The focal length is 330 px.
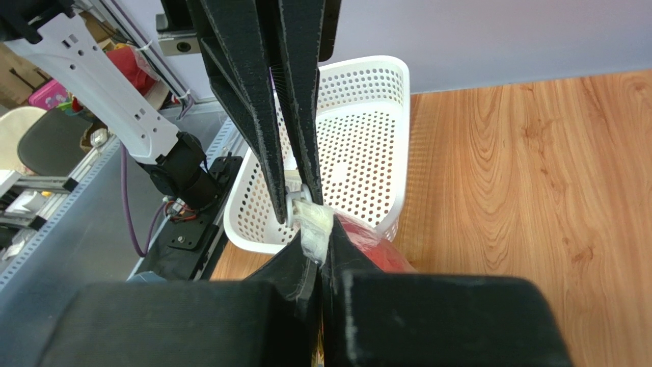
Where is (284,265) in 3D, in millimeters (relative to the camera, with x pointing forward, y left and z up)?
(86, 10, -22)

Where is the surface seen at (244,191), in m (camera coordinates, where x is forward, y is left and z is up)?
(0.477, 0.112, -0.014)

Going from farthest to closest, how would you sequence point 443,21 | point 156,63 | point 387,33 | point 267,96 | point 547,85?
point 156,63, point 387,33, point 443,21, point 547,85, point 267,96

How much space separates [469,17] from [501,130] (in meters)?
0.194

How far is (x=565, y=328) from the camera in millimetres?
306

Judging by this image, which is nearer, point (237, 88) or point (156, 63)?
point (237, 88)

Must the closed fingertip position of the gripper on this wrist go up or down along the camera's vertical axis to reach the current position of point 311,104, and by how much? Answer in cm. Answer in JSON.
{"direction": "up", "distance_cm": 4.3}

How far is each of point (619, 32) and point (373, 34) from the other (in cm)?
36.0

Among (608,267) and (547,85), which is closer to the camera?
(608,267)

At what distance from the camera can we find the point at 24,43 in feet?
1.069

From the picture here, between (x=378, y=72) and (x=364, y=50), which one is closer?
(x=378, y=72)

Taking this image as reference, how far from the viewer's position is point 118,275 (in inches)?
23.04

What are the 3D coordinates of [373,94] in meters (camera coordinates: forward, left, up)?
(0.583, -0.091, 0.157)

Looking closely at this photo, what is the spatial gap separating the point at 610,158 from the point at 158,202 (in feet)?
2.426

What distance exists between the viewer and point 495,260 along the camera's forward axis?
0.366m

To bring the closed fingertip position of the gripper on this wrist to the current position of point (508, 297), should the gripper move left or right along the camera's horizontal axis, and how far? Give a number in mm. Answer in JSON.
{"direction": "right", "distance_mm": 19}

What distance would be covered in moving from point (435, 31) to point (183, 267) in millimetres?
568

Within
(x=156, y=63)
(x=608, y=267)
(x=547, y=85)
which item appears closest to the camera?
(x=608, y=267)

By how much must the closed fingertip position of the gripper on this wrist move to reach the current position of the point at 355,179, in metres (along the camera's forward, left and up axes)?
(0.356, -0.053, 0.022)

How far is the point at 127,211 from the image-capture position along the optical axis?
0.609m

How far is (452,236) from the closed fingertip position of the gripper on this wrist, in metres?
0.302

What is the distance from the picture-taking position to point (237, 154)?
2.170 feet

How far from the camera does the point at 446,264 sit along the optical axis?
382 mm

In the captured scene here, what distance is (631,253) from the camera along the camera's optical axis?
1.060ft

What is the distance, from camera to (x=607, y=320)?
0.298 m

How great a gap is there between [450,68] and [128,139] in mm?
539

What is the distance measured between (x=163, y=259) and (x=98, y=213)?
0.305 metres
